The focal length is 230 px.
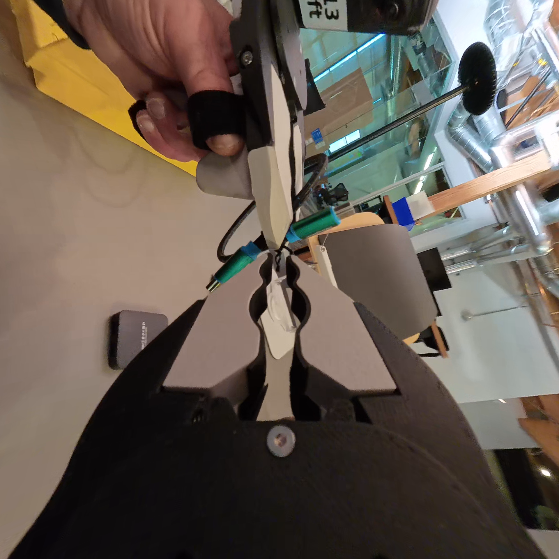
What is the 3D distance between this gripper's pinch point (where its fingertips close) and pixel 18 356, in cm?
21.8

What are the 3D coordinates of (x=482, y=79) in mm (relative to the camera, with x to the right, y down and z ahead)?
(1266, -1246, 1460)

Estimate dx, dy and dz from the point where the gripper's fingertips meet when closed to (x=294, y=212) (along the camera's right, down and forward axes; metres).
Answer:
(0.009, -0.029, 0.000)

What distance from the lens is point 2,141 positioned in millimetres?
216

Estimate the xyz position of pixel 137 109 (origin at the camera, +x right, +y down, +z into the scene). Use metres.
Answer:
(-0.100, -0.120, 0.166)

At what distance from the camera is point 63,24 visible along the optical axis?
0.142 metres

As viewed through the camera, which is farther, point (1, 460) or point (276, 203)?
point (1, 460)

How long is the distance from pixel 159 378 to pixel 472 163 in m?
4.785

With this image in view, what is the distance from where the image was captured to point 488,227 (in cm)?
348.9

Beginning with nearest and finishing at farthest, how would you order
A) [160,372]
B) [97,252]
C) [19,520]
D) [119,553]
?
[119,553]
[160,372]
[19,520]
[97,252]

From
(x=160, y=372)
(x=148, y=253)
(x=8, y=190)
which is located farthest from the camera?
(x=148, y=253)

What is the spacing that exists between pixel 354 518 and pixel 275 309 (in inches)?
22.08

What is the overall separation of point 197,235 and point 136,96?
270mm

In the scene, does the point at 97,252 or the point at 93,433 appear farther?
the point at 97,252

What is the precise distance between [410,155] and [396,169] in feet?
1.002

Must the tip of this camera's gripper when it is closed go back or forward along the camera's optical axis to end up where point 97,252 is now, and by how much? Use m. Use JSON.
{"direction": "forward", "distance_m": 0.107}

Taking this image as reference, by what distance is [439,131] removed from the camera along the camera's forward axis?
3.647m

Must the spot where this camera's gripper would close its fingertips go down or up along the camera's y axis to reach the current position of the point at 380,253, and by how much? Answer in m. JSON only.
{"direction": "up", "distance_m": 0.051}

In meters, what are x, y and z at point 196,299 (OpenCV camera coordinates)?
(-0.132, 0.032, 0.376)

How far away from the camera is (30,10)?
0.745ft

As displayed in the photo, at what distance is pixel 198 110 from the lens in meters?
0.122

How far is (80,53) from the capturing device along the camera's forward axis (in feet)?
0.756

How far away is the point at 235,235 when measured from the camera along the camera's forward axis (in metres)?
0.558

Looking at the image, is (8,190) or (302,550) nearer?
(302,550)

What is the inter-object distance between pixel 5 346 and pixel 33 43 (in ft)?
0.929

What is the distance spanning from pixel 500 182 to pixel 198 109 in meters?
3.253

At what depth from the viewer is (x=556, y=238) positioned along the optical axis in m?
2.882
